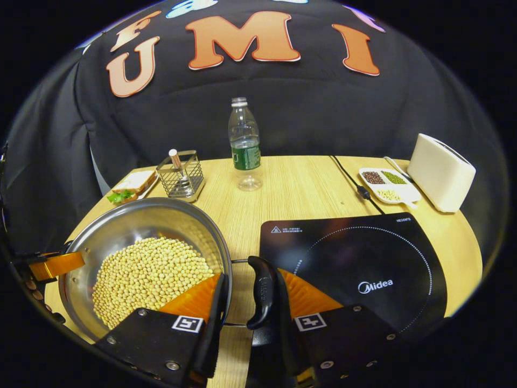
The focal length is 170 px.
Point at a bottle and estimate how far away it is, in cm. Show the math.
Pixel: (244, 135)
Endpoints: (230, 145), (259, 142)
Span in pixels = sqrt((259 - 230)^2 + (145 - 142)^2) = 29 px
Real span: about 5.7 cm
Distance from the camera = focal length * real span / span in pixels = 170 * 5.7 / 29 = 33.4 cm
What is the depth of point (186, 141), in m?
0.59
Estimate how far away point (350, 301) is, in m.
0.13
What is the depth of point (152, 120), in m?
0.52
